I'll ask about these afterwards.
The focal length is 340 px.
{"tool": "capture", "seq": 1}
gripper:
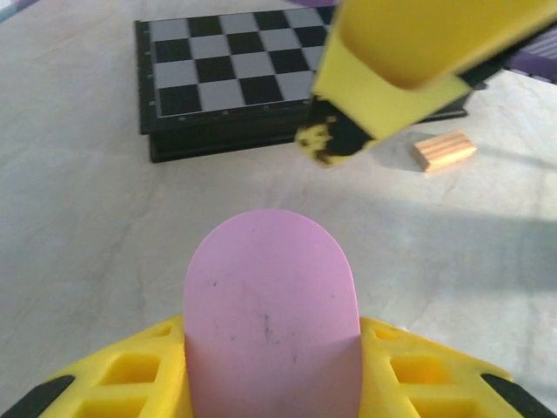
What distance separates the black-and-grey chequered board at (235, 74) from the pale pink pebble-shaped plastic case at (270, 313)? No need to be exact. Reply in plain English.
It comes to 320mm.
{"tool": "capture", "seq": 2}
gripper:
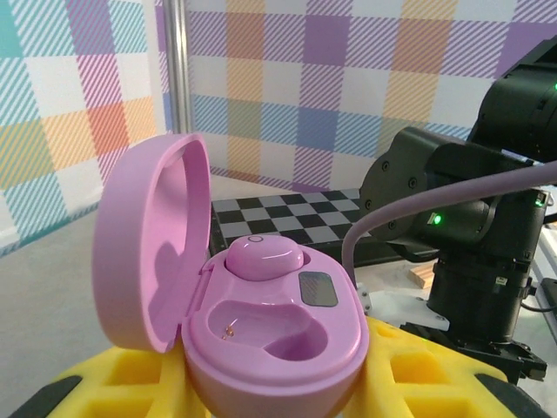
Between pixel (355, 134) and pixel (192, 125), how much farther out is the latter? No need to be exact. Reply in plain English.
Pixel (192, 125) sits 136mm further back.
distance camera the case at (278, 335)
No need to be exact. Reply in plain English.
Its depth is about 71mm.
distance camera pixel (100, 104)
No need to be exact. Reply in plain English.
Pixel (100, 104) sits about 631mm away.
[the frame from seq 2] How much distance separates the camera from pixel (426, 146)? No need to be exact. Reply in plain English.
Close to 187mm.
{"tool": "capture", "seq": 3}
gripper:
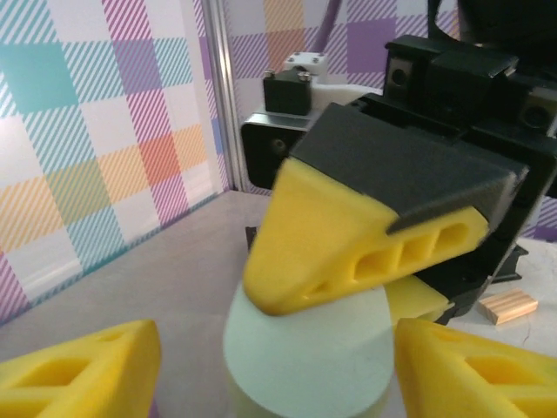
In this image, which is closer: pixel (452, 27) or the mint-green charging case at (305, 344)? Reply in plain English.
The mint-green charging case at (305, 344), by the look of it.
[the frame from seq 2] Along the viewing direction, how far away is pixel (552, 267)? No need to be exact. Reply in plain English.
Close to 527mm.
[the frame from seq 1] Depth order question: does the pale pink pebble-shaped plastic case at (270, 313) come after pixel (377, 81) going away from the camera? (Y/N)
N.
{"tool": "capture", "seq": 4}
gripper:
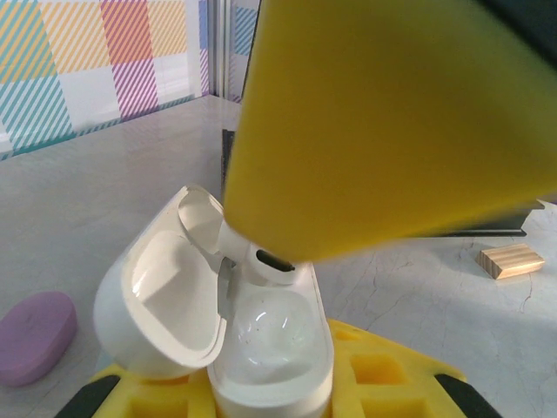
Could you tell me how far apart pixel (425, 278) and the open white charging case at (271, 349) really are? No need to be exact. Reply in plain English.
Roughly 306mm.
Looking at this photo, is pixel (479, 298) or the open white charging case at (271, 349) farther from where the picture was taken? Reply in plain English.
The more distant is pixel (479, 298).
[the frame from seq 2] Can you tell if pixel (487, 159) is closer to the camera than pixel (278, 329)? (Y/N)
N.
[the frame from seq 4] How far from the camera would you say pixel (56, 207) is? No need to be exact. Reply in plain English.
The camera is 361mm from pixel (56, 207).
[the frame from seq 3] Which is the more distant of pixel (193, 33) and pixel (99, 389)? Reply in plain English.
Farther: pixel (193, 33)
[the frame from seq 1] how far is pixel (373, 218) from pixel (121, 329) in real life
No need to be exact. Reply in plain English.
Estimated: 230mm.
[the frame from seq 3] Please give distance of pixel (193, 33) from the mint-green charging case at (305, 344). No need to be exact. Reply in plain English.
That's roughly 779mm.
